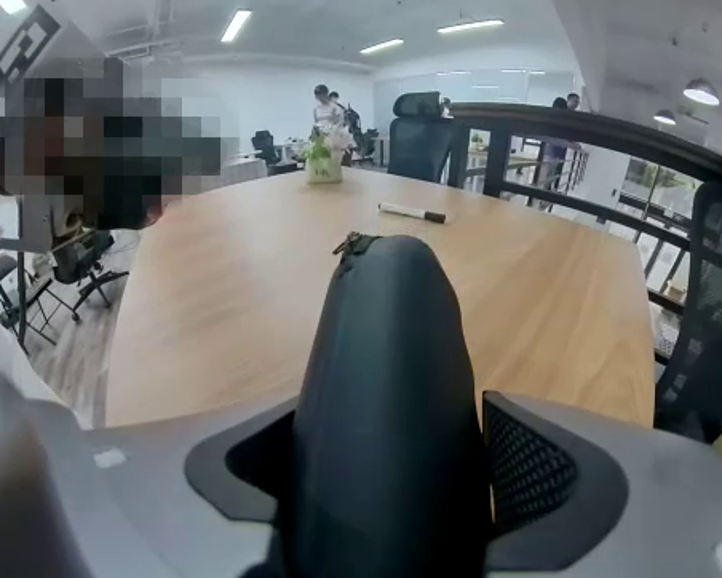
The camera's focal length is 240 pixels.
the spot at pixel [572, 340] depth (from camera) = 175 millimeters.
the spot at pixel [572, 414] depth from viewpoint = 58 millimeters.
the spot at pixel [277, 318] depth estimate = 239 millimeters.
